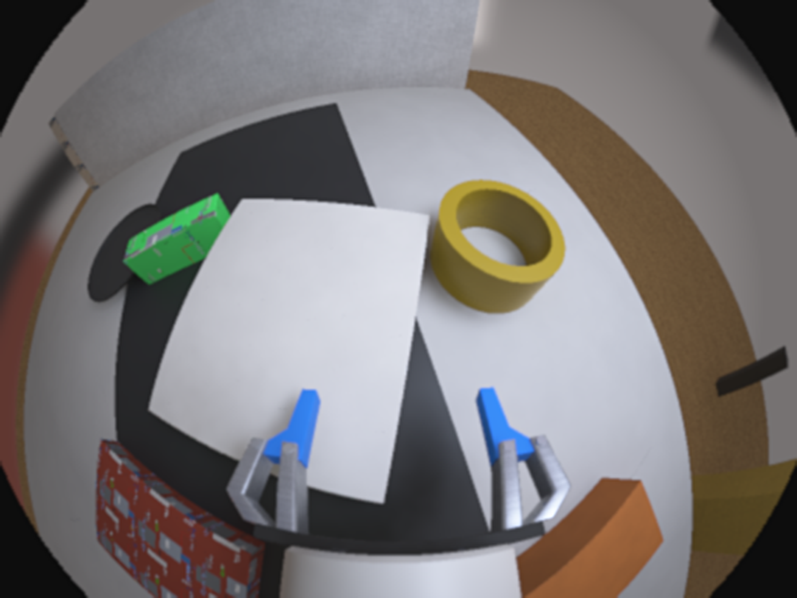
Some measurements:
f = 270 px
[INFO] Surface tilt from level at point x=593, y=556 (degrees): 0°
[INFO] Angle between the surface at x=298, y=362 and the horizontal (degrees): 0°
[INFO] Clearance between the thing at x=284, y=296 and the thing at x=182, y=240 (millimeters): 9 mm
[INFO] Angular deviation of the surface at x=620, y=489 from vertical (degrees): 0°
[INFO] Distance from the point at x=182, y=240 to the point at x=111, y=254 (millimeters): 208 mm
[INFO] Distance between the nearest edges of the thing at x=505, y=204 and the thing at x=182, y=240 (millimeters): 182 mm
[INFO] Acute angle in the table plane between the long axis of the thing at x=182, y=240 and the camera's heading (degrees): 65°
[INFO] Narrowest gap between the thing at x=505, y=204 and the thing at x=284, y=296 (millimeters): 5 mm
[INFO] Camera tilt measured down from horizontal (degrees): 63°
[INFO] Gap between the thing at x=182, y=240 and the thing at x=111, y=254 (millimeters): 9 mm
